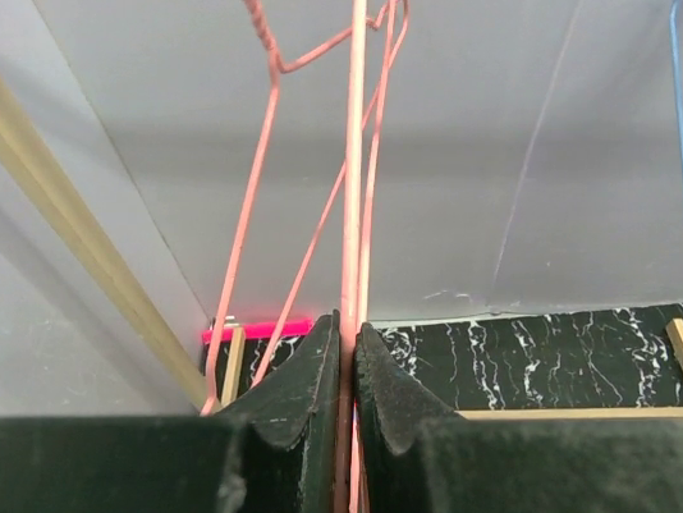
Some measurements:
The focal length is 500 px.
Operator: dist pixel column 30, row 17 to the black marbled table near column 591, row 342? Tell me briefly.
Robot: Best guess: 0.702 metres.
Operator: Less than 0.6 metres from the camera: is that where pixel column 56, row 261 is? Reply YES or NO.
Robot: YES
Operator: How far is the black marbled table near column 591, row 342 from where the picture was taken? Answer in a sentence.
Robot: It's about 0.665 metres away.
Operator: Could you estimate how far pixel column 124, row 58 is from the camera? Answer in a sentence.
Robot: It's 0.421 metres away.
